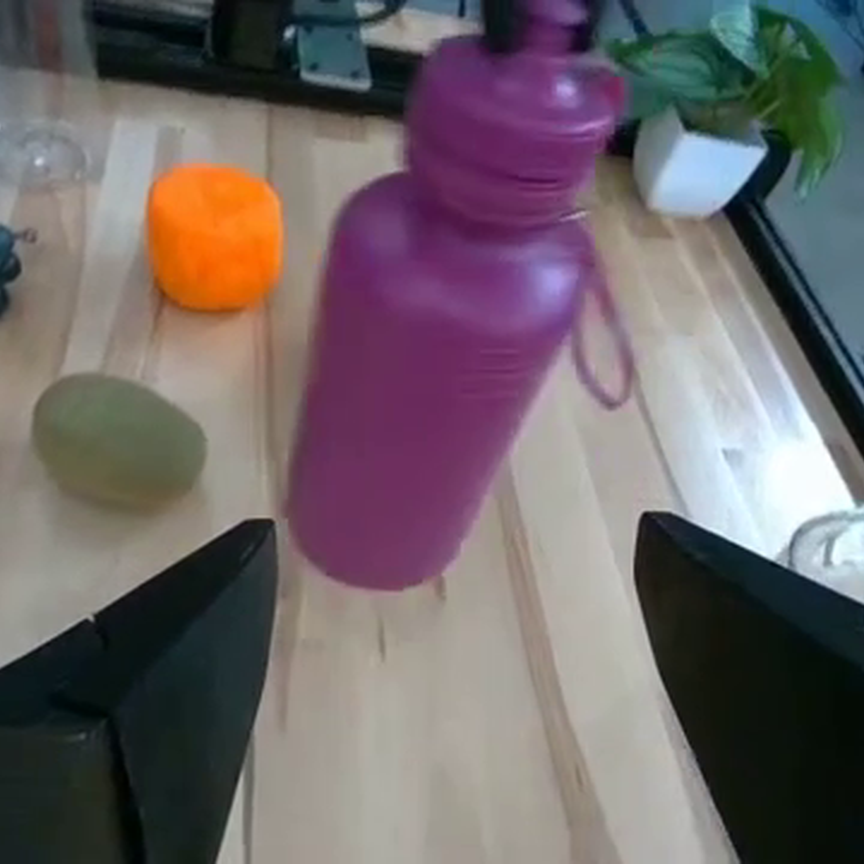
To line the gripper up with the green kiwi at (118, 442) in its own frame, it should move 123mm to the left and 60mm down.
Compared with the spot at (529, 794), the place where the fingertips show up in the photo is higher.
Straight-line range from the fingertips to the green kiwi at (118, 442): 236mm.
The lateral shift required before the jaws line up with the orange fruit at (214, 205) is 103mm to the left.
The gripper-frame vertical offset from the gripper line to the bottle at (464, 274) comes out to 22mm up.
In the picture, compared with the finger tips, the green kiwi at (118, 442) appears higher.
